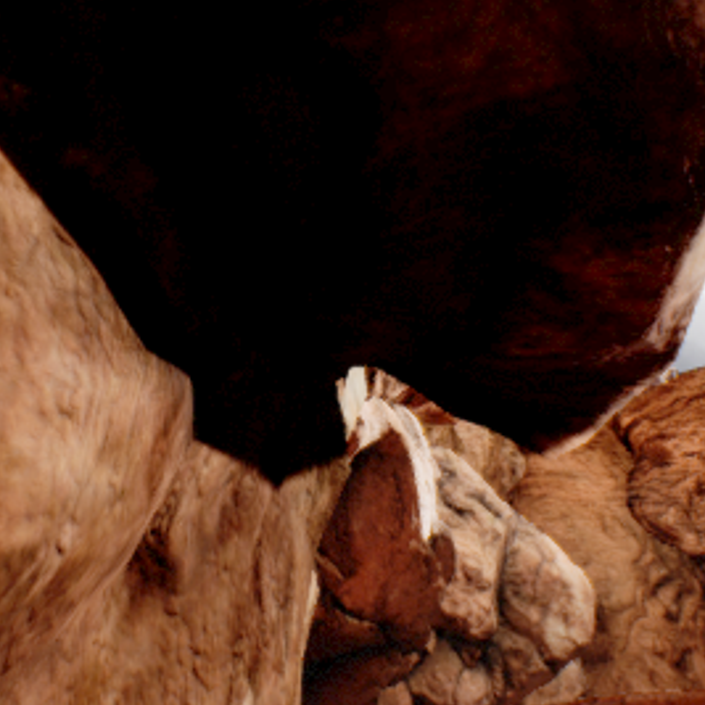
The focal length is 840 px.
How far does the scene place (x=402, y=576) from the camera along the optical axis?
2305cm

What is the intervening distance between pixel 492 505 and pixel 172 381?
33.6 m

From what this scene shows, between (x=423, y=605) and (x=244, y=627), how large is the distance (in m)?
19.8

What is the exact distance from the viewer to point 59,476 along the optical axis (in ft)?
7.73

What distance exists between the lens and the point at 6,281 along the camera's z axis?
2.16 metres

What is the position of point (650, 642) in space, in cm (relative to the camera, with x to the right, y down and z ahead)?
(1303, 1279, 4055)

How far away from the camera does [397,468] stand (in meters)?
24.2

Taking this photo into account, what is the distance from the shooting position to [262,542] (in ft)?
17.0

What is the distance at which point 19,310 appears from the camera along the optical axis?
2.19 m

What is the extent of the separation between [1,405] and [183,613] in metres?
2.53

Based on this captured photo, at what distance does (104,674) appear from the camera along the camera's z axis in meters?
3.84

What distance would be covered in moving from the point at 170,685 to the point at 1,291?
8.96ft

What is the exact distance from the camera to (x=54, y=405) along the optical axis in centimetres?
230

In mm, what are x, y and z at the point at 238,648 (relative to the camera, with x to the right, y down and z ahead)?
(-651, 1604, 4726)

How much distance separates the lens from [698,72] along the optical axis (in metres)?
3.23

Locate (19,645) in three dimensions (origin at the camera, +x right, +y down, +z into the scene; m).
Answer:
(-1.08, 0.93, 2.69)

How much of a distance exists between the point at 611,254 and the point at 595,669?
1625 inches
